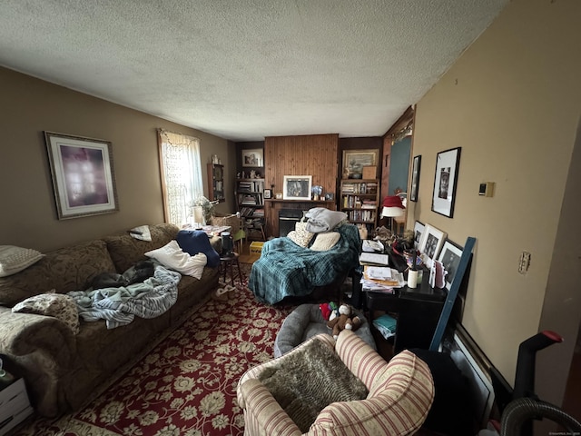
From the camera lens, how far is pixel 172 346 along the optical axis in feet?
6.77

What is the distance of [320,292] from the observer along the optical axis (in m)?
2.71

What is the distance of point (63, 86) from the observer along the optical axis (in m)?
2.21

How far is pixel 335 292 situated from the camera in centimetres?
287

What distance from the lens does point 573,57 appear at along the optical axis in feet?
2.69

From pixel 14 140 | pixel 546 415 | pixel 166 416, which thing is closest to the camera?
pixel 546 415

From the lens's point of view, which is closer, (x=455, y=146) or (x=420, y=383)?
(x=420, y=383)

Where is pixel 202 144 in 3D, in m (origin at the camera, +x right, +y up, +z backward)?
(-1.67, 1.40, -4.42)

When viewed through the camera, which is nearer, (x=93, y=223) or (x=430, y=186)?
(x=430, y=186)

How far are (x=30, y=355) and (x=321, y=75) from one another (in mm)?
2793

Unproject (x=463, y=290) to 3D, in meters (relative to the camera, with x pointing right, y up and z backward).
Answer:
(1.17, -0.49, -1.57)

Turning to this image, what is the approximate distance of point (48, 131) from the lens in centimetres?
212

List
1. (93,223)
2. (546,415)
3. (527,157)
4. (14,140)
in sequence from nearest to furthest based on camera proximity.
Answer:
1. (546,415)
2. (527,157)
3. (14,140)
4. (93,223)

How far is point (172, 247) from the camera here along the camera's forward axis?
2.81 metres

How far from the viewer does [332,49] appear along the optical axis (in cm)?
159

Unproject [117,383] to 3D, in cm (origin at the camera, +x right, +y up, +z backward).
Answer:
(-126, -121, -169)

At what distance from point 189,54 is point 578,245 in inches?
92.8

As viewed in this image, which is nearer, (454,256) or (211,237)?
(454,256)

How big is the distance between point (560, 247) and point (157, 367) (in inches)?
99.7

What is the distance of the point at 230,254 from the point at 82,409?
1752 mm

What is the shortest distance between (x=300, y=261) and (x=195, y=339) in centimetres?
130

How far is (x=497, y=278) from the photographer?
120cm

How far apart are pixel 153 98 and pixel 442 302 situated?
337cm
